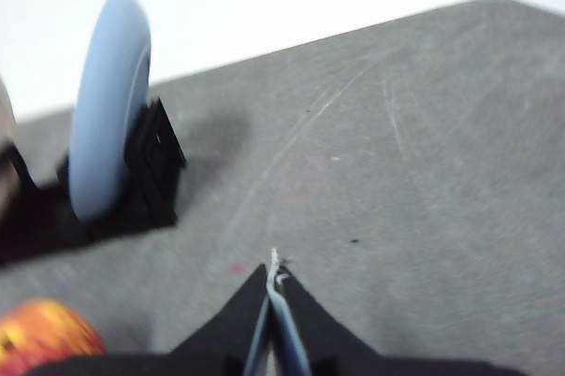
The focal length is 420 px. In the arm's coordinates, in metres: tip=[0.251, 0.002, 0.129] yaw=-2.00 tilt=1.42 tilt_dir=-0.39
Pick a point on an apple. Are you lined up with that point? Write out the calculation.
Apple: at (27, 350)
Going straight down, the gripper lands: below the image
Error right in the image ≈ -0.142 m
Error up in the image ≈ 0.044 m
Image right, in the arm's axes = (cos(yaw), sin(yaw)) = (cos(-2.00), sin(-2.00)) = (-0.416, -0.909)
Image up, in the arm's axes = (-sin(yaw), cos(yaw)) = (0.909, -0.416)
Move = error right · image right + error up · image up = -0.142 · (-0.416, -0.909) + 0.044 · (0.909, -0.416) = (0.099, 0.111) m
Target = tip + move = (0.251, 0.002) + (0.099, 0.111) = (0.350, 0.113) m
Length of the move = √(0.099² + 0.111²) = 0.149 m
Lined up (within 0.02 m)? 0.149 ≥ 0.02, so no
